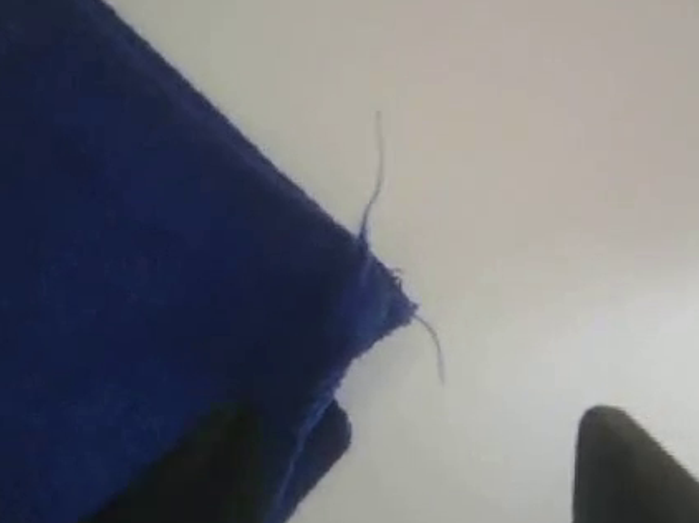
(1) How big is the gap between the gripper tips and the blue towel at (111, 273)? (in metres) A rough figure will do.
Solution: I'd put it at 0.09 m.
